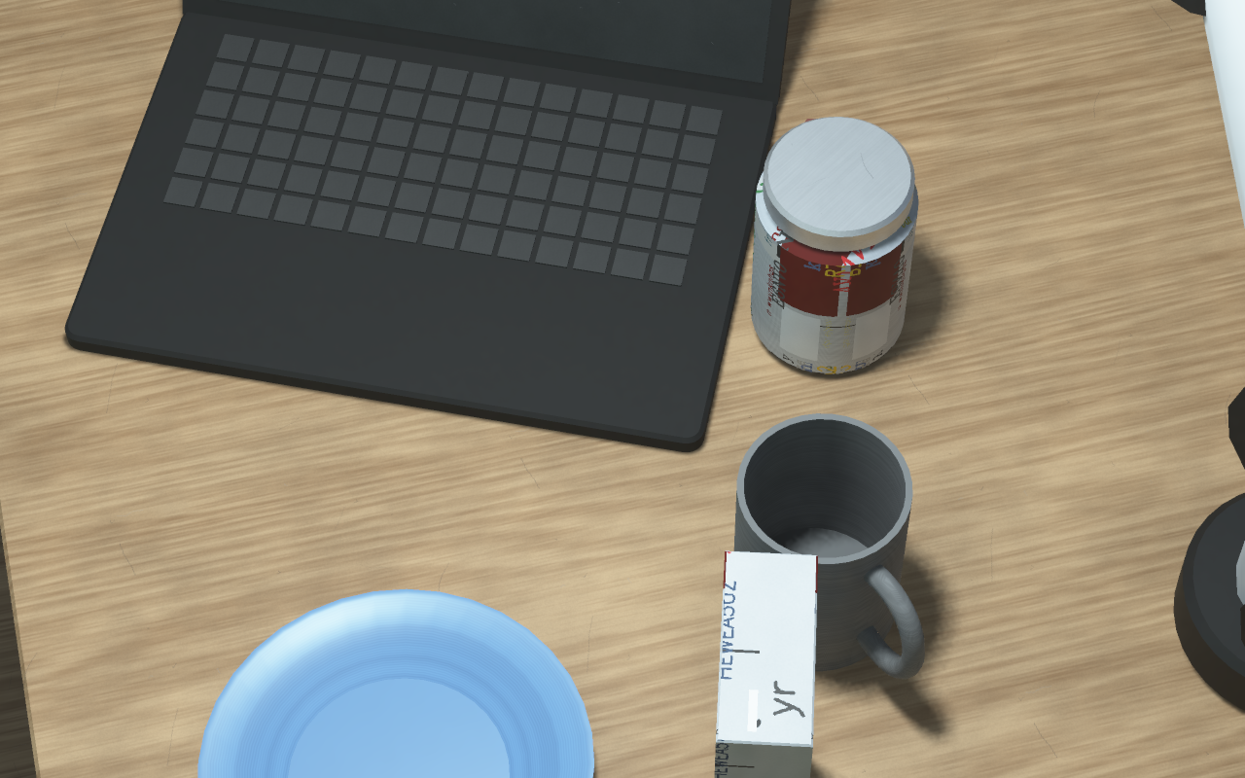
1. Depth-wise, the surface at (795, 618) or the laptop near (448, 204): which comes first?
The surface at (795, 618)
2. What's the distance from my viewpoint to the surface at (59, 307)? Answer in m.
About 1.39 meters
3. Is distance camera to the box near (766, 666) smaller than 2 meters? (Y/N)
Y
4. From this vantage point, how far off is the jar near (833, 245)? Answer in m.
About 1.28 meters
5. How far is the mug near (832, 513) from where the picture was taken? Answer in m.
About 1.30 meters
